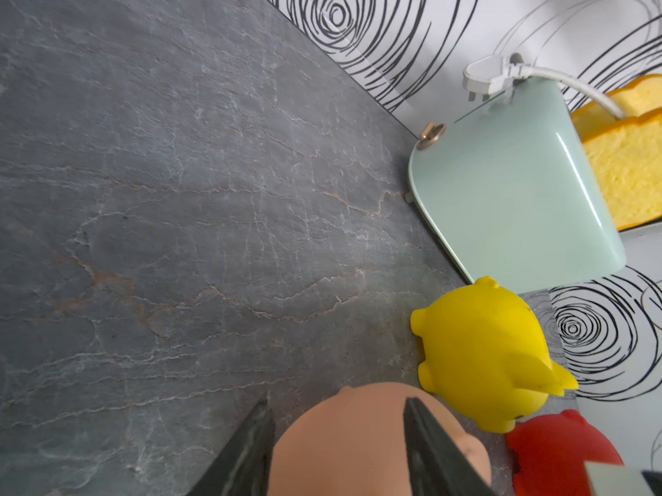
How much farther pixel column 421, row 337 is than pixel column 87, row 170 from the camera: 131 millimeters.
In the comparison between pixel column 592, row 52 and pixel column 292, row 198, the closer to the camera is pixel column 292, row 198.
The camera sees pixel column 187, row 186 at a depth of 178 millimeters.
The depth at pixel column 549, row 156 is 245 millimeters.
Pixel column 235, row 456 sits 67 millimeters from the camera.
